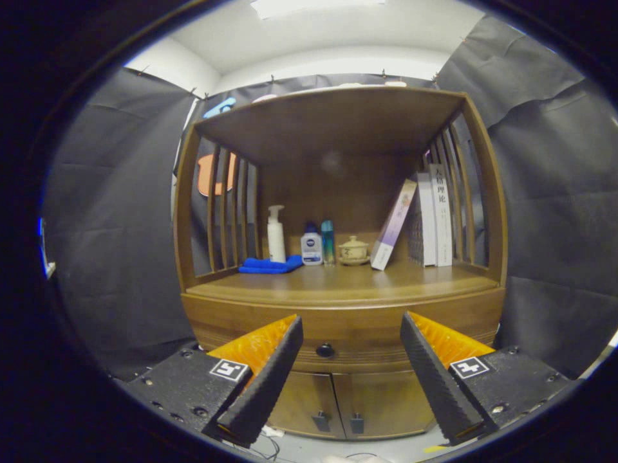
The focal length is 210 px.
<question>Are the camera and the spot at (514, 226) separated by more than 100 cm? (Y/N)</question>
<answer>N.</answer>
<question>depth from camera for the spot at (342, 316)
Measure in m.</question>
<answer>Approximately 0.250 m.</answer>
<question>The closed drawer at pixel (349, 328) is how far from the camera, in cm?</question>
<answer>Approximately 24.7 cm.</answer>
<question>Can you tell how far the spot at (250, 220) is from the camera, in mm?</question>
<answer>Approximately 654 mm.</answer>
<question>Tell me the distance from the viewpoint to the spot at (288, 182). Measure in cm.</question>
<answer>Approximately 64.9 cm.</answer>
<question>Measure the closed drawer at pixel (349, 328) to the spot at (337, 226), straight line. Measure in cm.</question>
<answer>Approximately 40.4 cm.</answer>
